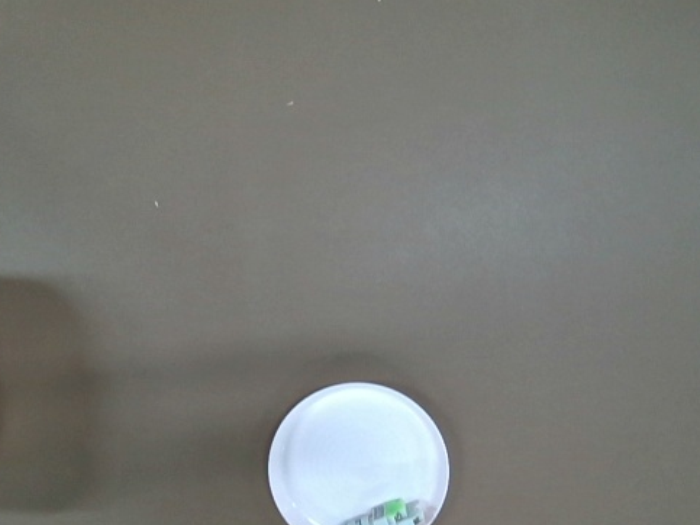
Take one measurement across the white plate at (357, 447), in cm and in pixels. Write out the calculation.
Actual span ≈ 18.4 cm
Opposite edges: (268, 470), (448, 470)
Apparent span = 448 - 268 = 180 px
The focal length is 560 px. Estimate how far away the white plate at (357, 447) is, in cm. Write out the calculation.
Distance from the camera = focal length * actual span / apparent span = 560 * 18.4 / 180 = 57.2 cm
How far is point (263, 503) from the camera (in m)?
0.600
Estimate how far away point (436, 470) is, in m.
0.575
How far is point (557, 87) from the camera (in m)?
0.534
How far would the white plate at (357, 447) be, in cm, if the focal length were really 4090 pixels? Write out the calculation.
Distance from the camera = focal length * actual span / apparent span = 4090 * 18.4 / 180 = 418.1 cm
